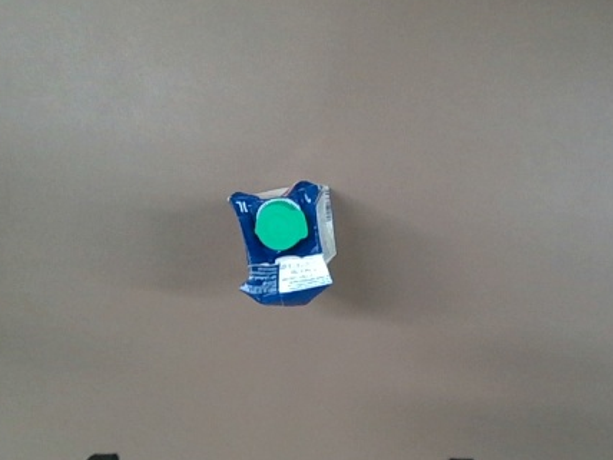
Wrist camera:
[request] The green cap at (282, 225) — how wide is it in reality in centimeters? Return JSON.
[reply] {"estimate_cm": 3.3}
